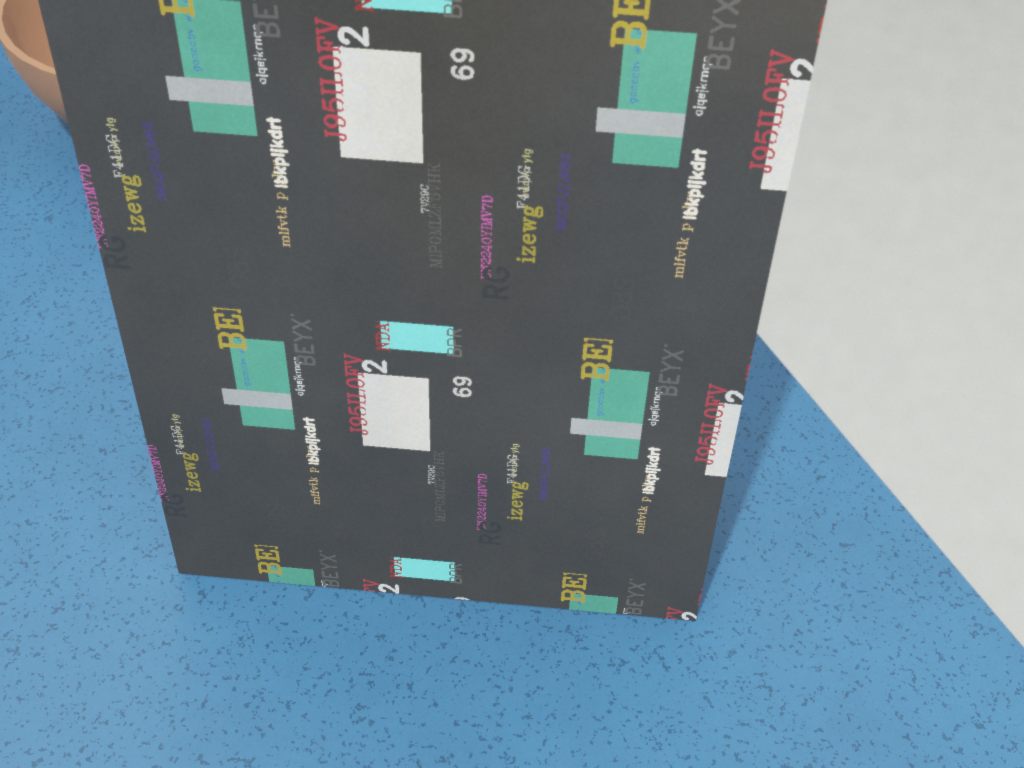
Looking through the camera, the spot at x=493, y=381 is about 292 mm away.
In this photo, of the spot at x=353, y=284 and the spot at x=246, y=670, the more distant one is the spot at x=246, y=670.
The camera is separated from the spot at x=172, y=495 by 331 mm.
